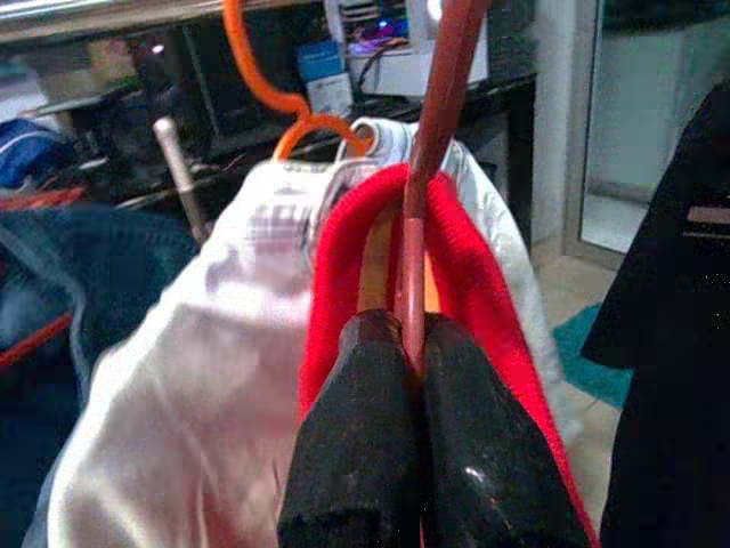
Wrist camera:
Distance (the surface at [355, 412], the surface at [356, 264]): 7.0 centimeters
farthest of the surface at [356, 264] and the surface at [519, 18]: the surface at [519, 18]
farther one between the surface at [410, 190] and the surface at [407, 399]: the surface at [410, 190]
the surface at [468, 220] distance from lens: 12.0 centimeters
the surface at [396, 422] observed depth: 6.2 centimeters
